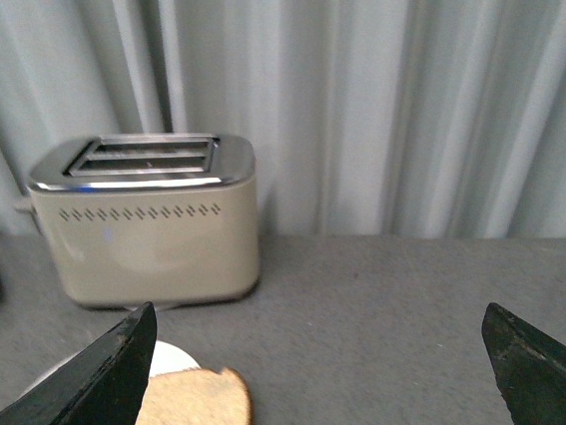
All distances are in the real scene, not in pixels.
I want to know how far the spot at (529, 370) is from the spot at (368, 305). Around 43.8cm
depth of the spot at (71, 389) Around 6.7cm
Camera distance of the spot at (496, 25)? Around 50.5cm
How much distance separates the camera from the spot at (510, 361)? Around 8.8cm
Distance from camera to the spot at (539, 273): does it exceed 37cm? Yes
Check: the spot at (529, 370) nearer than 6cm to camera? No
